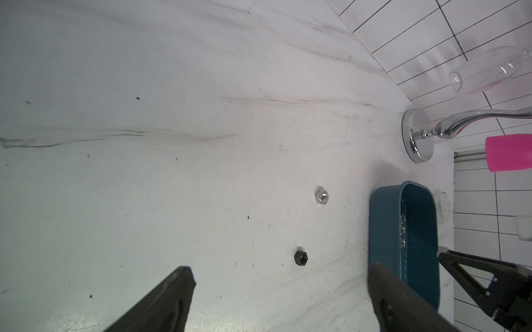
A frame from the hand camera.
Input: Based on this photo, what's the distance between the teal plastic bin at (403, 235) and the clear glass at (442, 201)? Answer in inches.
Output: 11.3 inches
